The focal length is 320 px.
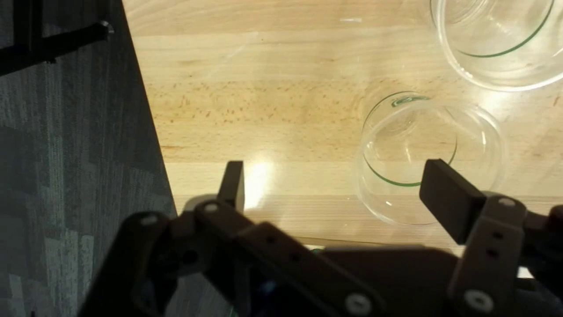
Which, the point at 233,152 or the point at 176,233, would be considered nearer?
the point at 176,233

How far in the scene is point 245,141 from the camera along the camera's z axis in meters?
0.333

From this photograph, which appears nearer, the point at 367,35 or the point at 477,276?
the point at 477,276

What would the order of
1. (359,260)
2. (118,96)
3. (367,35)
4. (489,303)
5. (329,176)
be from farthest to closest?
(118,96) > (329,176) > (367,35) > (359,260) > (489,303)

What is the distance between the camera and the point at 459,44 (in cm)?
27.2

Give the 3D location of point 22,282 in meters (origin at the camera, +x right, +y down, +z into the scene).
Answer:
(-1.598, 0.753, 1.989)

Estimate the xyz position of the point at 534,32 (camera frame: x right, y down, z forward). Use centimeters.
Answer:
(20.5, -10.4, 26.4)

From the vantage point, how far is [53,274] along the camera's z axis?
1.930 metres

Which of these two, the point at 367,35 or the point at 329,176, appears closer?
the point at 367,35

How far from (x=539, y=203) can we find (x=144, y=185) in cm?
151.3

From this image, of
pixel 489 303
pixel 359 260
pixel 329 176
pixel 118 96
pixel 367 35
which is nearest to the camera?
pixel 489 303

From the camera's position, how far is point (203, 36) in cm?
28.6

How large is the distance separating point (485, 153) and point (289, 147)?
0.632 feet

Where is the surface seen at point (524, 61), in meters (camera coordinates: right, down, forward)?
(0.205, -0.083, 0.275)

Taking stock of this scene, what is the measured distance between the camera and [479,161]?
1.057 feet

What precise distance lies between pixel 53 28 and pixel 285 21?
4.315 ft

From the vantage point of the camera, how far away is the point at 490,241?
0.089 metres

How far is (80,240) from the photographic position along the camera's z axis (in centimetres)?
176.5

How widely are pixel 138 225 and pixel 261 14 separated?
22.7cm

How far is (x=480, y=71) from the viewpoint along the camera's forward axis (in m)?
0.281

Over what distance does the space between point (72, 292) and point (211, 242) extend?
7.907 feet

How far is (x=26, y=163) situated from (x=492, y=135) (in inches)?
73.57

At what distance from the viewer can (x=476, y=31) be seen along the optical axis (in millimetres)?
266
